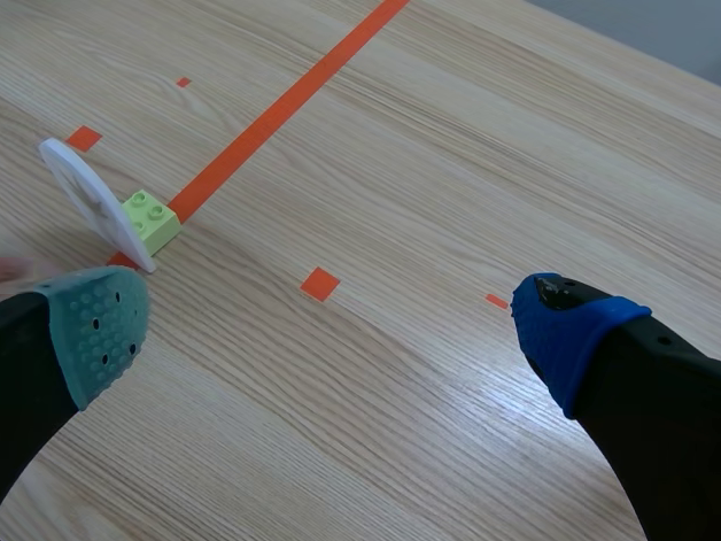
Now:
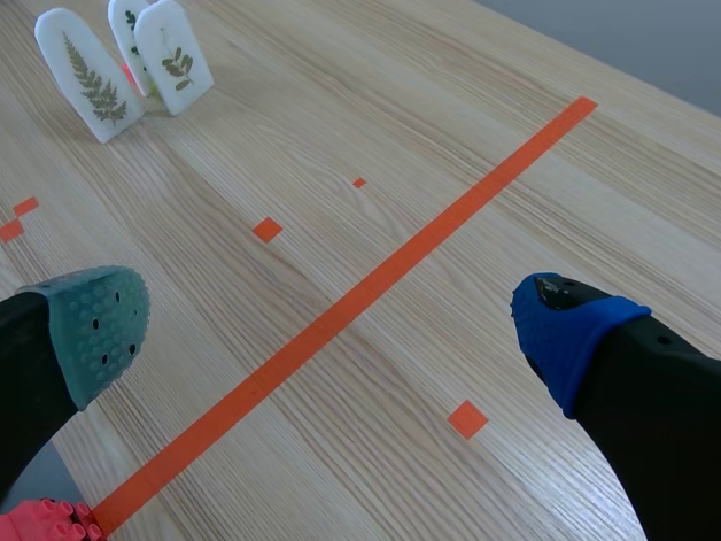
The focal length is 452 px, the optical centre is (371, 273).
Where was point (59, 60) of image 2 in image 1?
out of view
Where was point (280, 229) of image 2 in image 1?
[99, 136]
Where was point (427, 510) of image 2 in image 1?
[290, 370]
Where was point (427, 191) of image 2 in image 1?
[257, 83]
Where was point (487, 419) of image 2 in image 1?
[339, 280]
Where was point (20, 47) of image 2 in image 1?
out of view
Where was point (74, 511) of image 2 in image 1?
out of view
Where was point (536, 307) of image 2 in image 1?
on the gripper
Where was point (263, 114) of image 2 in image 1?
[60, 19]
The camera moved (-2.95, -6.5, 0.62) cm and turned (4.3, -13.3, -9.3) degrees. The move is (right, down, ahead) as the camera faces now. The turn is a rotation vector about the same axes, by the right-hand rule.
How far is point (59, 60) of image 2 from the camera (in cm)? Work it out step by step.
In image 1: out of view, so can't triangulate
Depth by eye ≈ 37.3 cm
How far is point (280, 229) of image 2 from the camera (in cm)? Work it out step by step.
In image 1: (99, 136)
Lens distortion: small
With the camera's turn undone = (99, 136) rotated by (-4.3, 13.3, 9.3) degrees = (249, 154)
Parallax in y = 154 − 229 = -75 px
Pixels from centre = 154 − 273 = -119 px
Depth = (focal length × move down − pixels from centre × move ahead) / parallax = (452 × (-6.5) − (-119) × 0.62) / (-75) = (-2938 − (-73.78)) / (-75) = -2864.22 / (-75) = 38.2 cm
